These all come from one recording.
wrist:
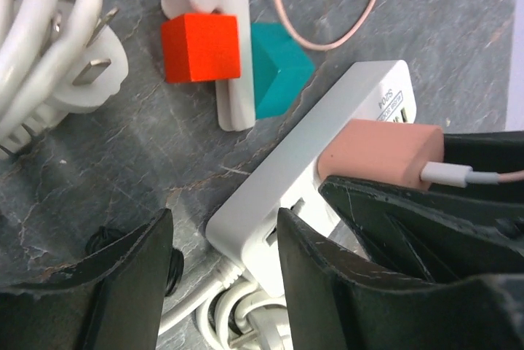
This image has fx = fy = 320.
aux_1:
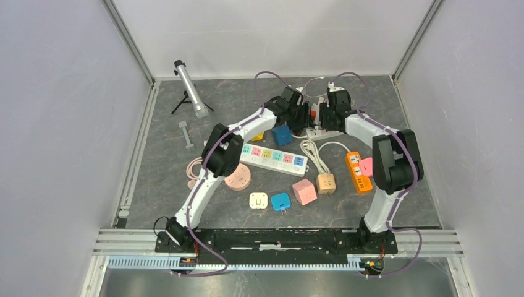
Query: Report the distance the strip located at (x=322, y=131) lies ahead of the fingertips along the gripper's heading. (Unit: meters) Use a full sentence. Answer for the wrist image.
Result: The along-axis distance from the fingertips to the strip located at (x=322, y=131) works out to 0.048 m.
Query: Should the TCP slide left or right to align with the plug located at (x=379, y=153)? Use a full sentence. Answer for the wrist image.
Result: With the gripper as reference, the plug located at (x=379, y=153) sits to the right.
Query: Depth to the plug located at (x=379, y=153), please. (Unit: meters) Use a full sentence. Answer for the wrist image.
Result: Seen from the camera, the plug located at (x=379, y=153) lies at a depth of 0.142 m.
